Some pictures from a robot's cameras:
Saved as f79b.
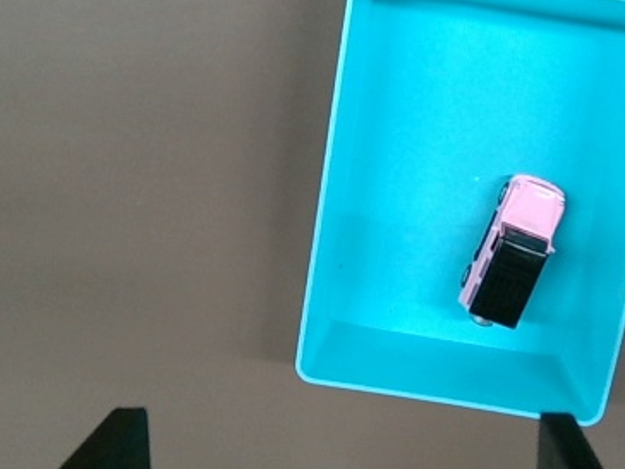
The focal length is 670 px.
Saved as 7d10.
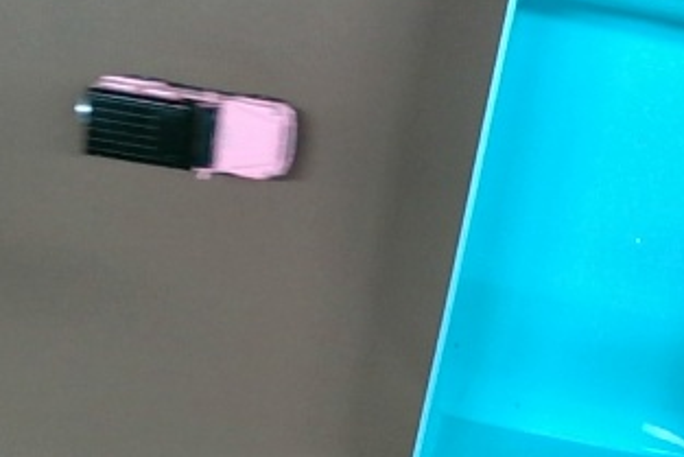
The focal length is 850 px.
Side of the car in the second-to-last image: right.
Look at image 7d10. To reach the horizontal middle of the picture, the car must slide right.
